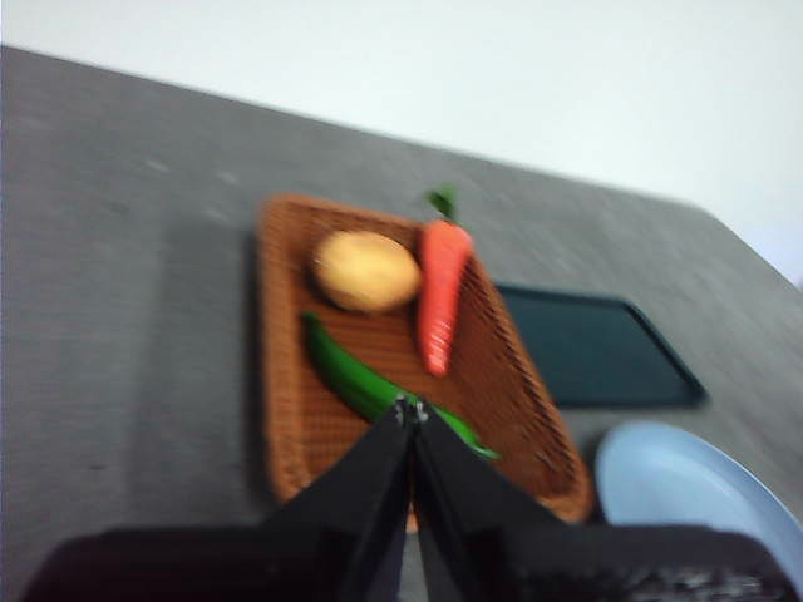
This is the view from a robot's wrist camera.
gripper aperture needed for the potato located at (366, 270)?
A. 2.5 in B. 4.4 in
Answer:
A.
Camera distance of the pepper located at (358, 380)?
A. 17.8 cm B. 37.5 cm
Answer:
B.
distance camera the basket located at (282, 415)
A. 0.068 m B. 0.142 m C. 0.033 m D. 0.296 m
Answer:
D.
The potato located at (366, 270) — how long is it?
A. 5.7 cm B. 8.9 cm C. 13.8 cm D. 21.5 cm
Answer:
B.
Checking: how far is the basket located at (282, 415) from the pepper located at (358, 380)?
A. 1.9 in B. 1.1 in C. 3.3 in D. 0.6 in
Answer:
C.
